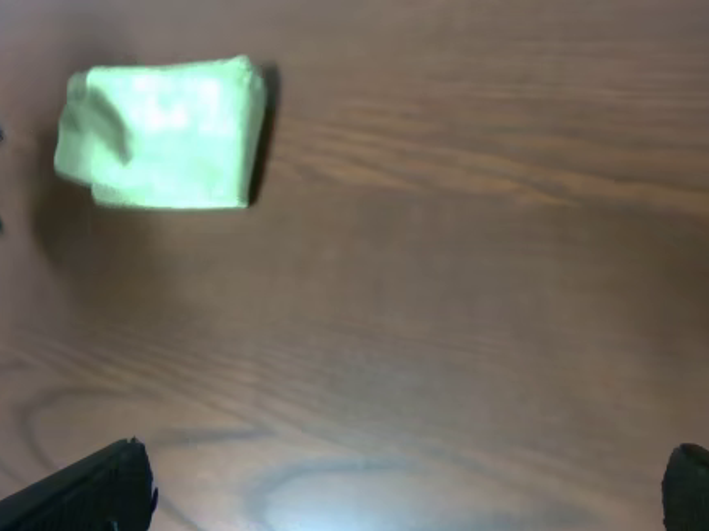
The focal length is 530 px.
Say whether I should move up or down, in my camera's view, to point at the cloth at (162, 122).
up

Where along the depth axis is the cloth at (162, 122), counting from the camera (mm)?
around 403 mm

For alignment with the cloth at (162, 122), is a left correction of the hand required?
yep

